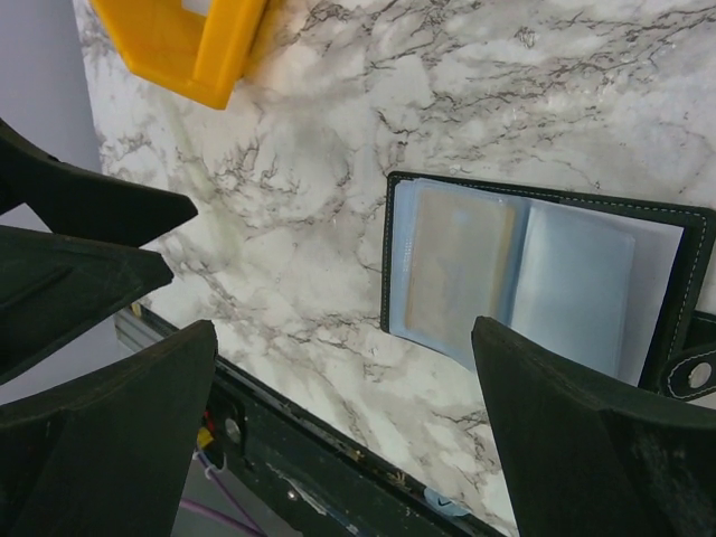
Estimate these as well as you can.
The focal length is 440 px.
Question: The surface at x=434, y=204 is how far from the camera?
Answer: about 0.235 m

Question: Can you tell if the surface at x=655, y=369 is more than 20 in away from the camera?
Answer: no

